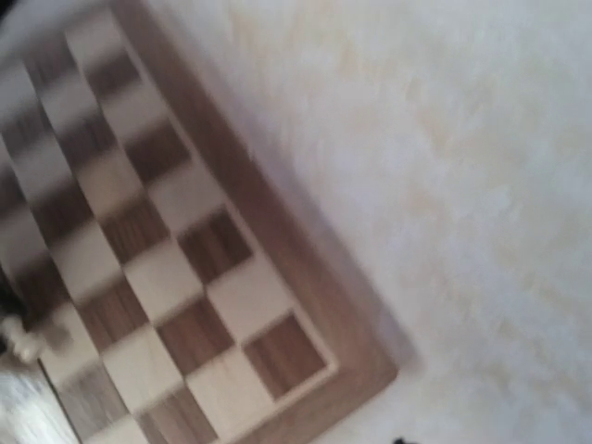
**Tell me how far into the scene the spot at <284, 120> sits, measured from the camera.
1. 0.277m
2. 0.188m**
1.

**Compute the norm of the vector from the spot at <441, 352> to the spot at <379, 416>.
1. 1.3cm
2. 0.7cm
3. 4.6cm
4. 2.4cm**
3.

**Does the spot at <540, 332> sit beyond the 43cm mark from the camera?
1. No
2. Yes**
1.

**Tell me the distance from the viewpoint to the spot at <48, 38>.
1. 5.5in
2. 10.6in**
2.

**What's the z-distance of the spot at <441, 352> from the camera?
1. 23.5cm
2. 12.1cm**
1.

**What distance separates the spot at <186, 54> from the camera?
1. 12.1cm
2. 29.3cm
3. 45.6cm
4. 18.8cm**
2.

